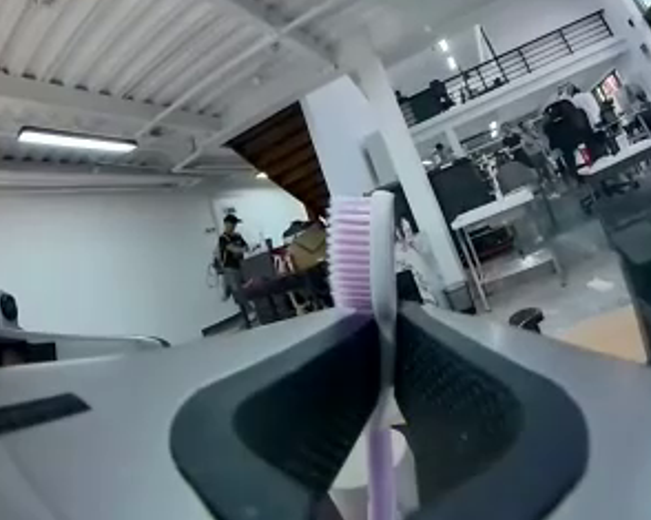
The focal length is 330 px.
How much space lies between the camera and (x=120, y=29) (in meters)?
1.961

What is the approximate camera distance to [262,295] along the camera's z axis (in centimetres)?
360.6

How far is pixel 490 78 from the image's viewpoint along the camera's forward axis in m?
3.972

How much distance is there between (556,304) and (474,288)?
36.74 inches

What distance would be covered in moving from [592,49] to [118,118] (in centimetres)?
601.2

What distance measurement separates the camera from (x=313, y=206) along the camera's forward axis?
5357 mm

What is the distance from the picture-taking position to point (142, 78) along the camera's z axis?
2670 mm

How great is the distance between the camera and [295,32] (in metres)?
2.495

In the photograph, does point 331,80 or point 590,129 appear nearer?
point 590,129

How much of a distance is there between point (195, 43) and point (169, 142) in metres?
1.977

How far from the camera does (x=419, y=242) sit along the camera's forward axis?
282.3 centimetres

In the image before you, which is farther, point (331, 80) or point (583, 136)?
point (331, 80)

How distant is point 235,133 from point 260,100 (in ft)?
1.966

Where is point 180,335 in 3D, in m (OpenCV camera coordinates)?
(-1.982, 1.091, 4.790)

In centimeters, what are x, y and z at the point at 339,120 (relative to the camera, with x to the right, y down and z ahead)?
(14.9, -180.0, 412.8)

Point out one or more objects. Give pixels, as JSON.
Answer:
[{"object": "toothbrush", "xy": [381, 479]}]

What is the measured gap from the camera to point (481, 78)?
4.024m
